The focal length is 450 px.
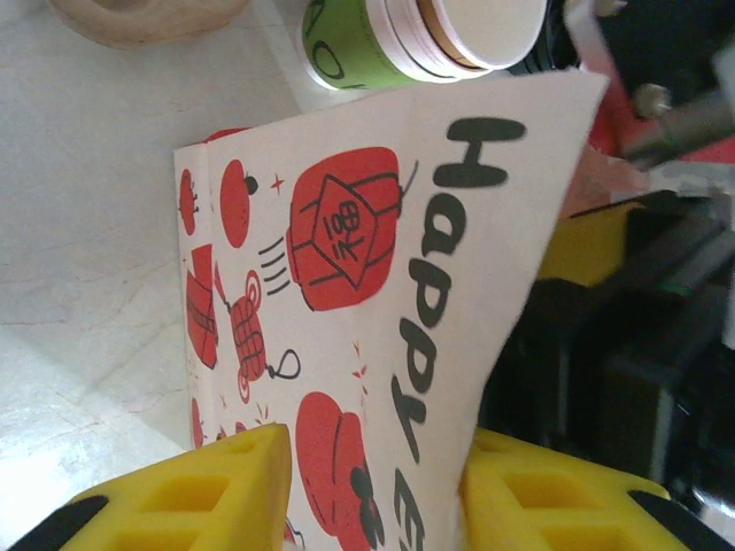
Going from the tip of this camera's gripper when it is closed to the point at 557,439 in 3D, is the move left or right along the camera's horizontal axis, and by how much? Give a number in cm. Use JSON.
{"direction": "right", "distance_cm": 3.7}

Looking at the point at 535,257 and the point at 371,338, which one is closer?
the point at 535,257

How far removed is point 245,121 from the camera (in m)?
0.298

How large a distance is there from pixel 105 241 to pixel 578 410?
263mm

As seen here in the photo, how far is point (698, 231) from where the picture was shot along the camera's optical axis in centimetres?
11.2

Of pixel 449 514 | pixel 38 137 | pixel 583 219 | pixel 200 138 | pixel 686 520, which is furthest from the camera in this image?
pixel 200 138

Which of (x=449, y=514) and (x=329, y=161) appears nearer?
(x=449, y=514)

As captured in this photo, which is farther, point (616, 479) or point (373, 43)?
point (373, 43)

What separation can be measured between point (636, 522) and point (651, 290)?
0.161 feet

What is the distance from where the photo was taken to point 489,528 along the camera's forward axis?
0.062 metres

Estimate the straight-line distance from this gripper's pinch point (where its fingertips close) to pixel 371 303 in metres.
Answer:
0.030

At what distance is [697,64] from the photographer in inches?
2.96

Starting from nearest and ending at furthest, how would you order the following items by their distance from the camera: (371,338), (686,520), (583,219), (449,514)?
(686,520)
(449,514)
(371,338)
(583,219)

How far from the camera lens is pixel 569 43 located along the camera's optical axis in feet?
1.434

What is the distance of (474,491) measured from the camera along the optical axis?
0.223 feet

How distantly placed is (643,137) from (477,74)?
0.166 m

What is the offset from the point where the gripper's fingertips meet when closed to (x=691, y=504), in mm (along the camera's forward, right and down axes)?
(5, 71, 14)

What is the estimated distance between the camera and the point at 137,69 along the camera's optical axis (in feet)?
0.840

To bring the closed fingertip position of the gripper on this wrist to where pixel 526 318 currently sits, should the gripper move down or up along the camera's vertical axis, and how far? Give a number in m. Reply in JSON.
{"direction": "up", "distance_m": 0.027}

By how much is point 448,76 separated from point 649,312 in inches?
7.59

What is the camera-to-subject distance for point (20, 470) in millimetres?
254

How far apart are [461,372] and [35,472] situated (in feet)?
0.963

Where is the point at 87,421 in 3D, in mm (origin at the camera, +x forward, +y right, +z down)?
(271, -166, 88)

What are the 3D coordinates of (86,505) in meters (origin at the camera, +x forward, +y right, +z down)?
(0.061, -0.037, 0.031)

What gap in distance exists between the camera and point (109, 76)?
9.79 inches

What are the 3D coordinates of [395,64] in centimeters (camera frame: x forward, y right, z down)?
(24.5, 1.9, -11.6)

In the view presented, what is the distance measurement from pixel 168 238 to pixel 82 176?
57 mm
